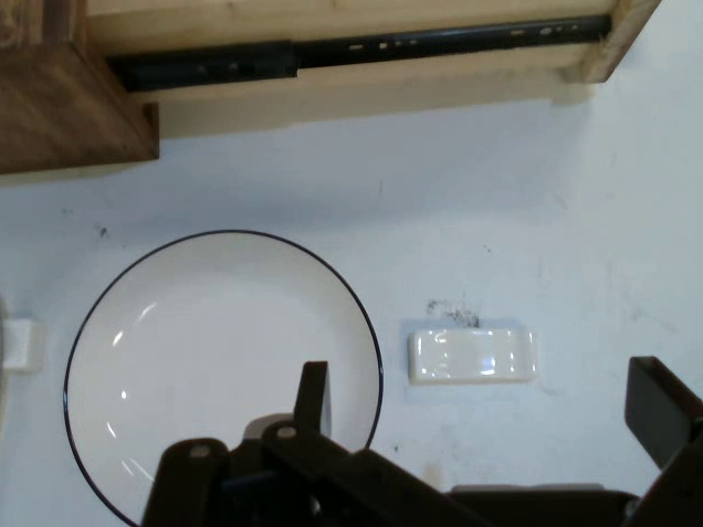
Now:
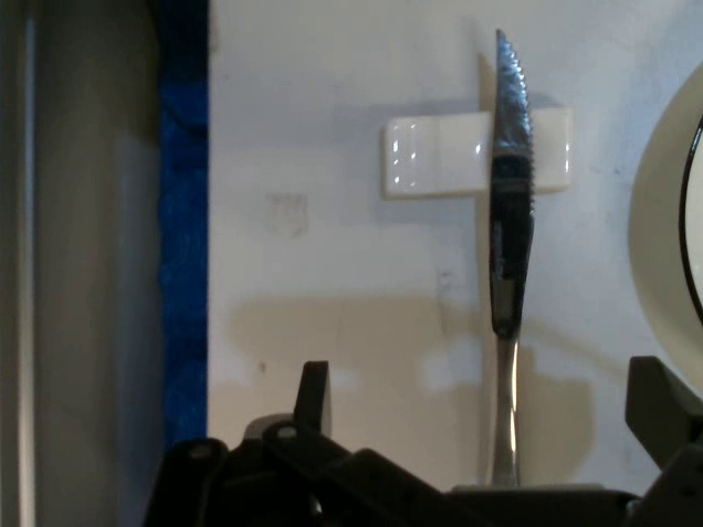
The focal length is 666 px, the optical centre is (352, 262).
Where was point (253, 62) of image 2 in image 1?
out of view
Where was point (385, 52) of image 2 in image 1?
out of view
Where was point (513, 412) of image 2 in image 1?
out of view
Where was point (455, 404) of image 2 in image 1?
out of view
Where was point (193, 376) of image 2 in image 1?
out of view
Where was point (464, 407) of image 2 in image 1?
out of view
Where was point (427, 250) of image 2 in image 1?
out of view
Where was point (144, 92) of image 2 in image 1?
out of view
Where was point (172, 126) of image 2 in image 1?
out of view
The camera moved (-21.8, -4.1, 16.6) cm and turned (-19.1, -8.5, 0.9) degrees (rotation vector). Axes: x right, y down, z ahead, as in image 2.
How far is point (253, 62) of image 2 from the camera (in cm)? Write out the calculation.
In image 1: out of view, so can't triangulate
Depth by eye ≈ 29.6 cm
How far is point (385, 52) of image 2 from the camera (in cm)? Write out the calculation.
In image 1: out of view, so can't triangulate
Depth by eye ≈ 28.6 cm
